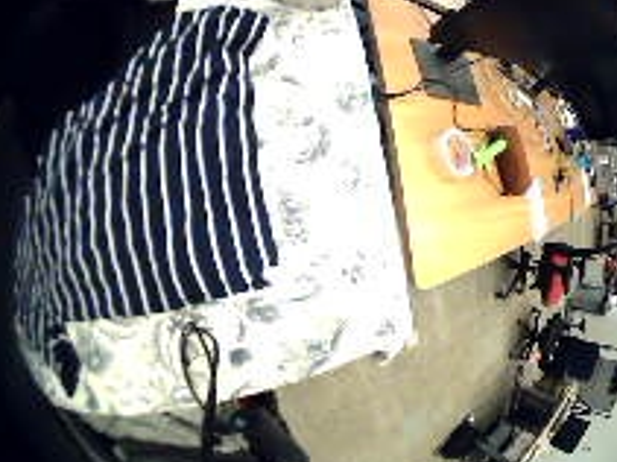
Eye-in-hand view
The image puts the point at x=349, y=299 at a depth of 338 mm.
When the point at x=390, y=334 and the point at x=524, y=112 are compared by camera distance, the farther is the point at x=524, y=112.
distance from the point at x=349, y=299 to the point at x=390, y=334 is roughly 107 mm
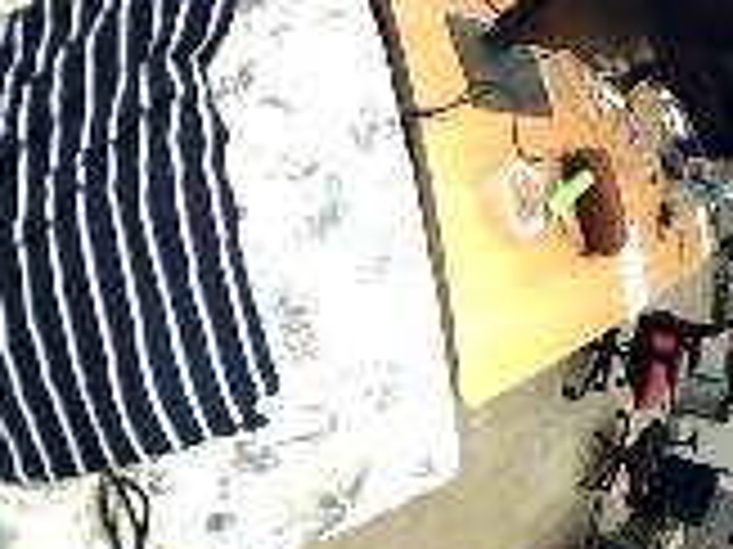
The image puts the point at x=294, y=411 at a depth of 287 mm.
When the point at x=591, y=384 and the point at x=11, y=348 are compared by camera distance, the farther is the point at x=591, y=384.
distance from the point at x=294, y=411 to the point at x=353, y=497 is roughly 119 mm
